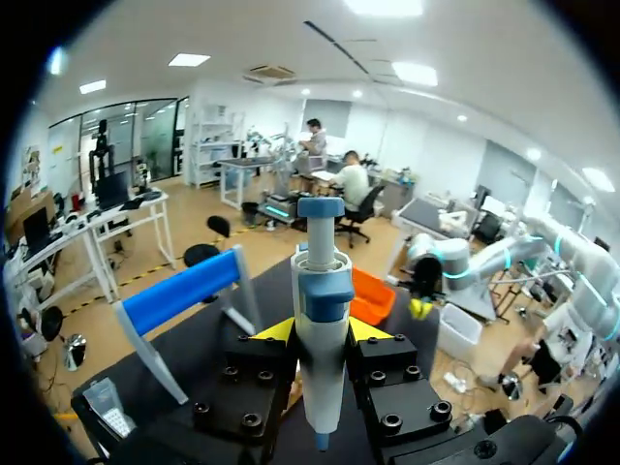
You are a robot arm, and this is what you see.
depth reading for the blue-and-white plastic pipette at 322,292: 0.08 m
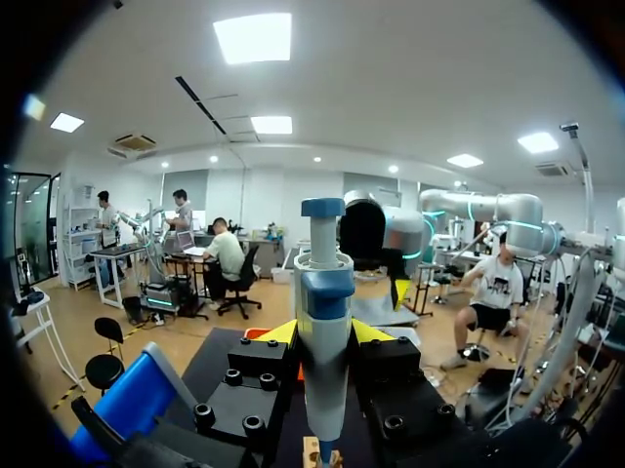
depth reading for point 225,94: 1.72 m
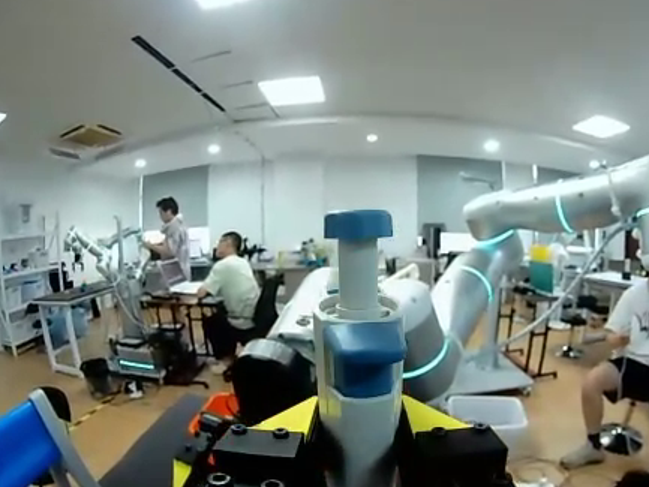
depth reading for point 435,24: 1.74 m
